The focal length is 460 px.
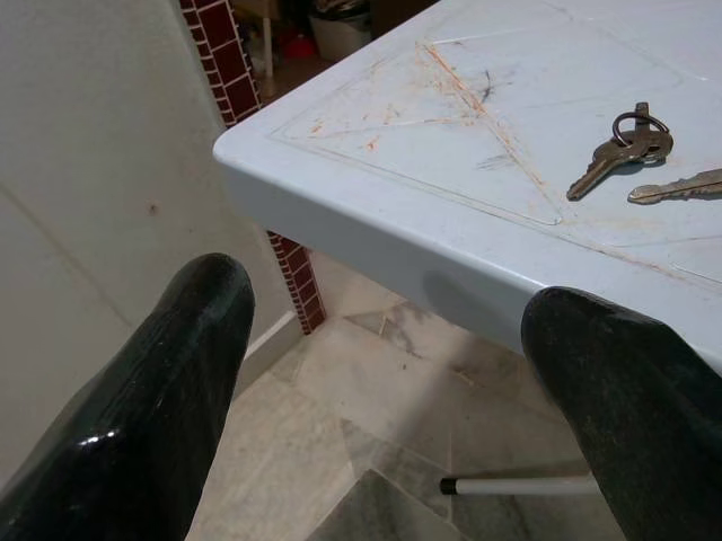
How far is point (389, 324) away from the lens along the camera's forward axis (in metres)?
1.03

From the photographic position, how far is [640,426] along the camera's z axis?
67mm

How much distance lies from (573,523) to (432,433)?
0.27 metres

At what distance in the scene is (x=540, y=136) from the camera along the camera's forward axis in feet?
0.73

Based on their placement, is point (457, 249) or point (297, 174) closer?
point (457, 249)

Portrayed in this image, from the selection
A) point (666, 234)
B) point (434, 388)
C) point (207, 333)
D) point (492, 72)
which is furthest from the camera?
point (434, 388)

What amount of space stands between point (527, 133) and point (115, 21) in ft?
1.81

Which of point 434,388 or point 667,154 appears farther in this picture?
point 434,388

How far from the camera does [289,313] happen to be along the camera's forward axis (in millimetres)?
981

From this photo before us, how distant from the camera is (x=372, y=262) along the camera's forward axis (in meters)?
0.21

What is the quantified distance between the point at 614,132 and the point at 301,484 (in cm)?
80.3

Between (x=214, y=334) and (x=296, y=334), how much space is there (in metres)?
0.95

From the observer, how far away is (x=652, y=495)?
0.07 m

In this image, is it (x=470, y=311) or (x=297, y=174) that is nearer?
(x=470, y=311)

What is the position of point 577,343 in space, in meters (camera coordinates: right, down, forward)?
(0.039, 0.013, 0.083)

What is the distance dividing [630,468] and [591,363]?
17mm

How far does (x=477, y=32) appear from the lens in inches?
12.97

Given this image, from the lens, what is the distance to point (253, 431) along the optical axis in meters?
0.90

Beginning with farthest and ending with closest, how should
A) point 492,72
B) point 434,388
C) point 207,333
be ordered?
point 434,388 > point 492,72 > point 207,333

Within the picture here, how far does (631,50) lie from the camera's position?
0.908 feet

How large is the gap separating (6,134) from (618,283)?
0.64 meters

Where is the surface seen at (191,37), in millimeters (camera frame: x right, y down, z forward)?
(-226, -310, 597)

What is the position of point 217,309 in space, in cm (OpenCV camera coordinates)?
(-2.5, 0.6, 8.0)
